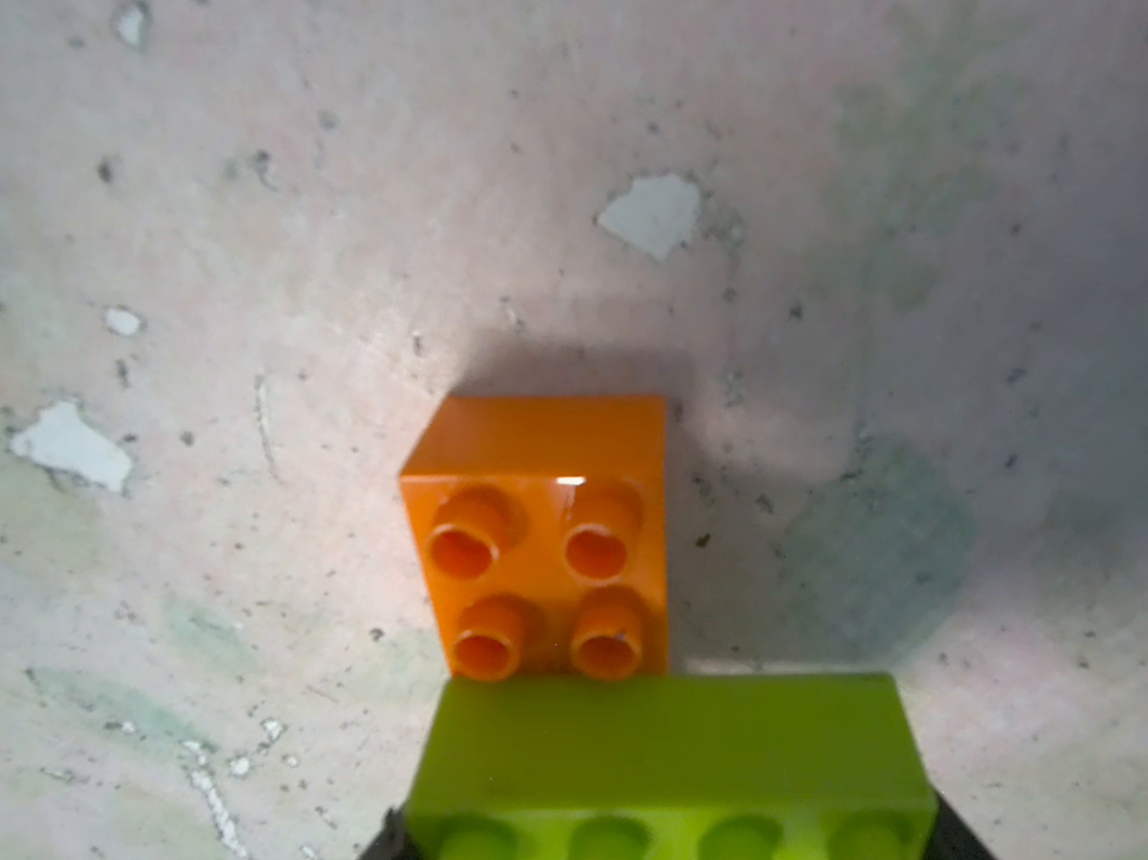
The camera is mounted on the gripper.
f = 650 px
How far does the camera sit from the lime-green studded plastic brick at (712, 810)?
7.4cm
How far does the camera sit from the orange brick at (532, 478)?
7.4cm
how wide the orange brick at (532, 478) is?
2.9cm
